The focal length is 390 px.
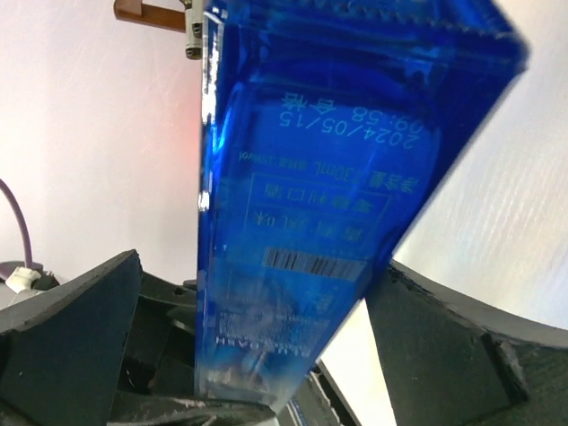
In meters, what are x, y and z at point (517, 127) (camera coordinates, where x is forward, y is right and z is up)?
(0.224, 0.128, 0.047)

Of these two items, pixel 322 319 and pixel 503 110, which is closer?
pixel 322 319

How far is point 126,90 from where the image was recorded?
75.4 cm

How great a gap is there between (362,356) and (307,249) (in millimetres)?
270

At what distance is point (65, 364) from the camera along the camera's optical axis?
85 mm

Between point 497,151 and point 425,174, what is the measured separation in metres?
0.173

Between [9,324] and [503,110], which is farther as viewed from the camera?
[503,110]

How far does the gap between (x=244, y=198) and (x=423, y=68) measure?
4.7 centimetres

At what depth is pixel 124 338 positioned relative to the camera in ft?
0.415

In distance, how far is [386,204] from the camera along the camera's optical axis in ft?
0.318

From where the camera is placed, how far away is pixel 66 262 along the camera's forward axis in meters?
0.814

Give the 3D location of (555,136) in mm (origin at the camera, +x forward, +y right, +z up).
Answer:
(204, 135, 38)

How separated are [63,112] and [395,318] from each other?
0.804 m

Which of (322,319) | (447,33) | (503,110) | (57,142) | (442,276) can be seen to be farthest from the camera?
(57,142)

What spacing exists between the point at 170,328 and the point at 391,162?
0.255 metres

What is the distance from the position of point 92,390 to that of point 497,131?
24.2 centimetres

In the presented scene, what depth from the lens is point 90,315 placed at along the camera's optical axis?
99 mm

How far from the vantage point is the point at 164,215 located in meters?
0.854

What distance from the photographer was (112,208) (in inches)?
31.97

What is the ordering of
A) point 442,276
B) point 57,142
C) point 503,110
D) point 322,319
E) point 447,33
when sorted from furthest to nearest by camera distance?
point 57,142
point 442,276
point 503,110
point 322,319
point 447,33

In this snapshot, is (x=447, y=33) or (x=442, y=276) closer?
(x=447, y=33)

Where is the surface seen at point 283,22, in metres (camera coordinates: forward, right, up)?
(0.064, 0.000, 0.031)

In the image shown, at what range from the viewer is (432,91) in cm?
7.3
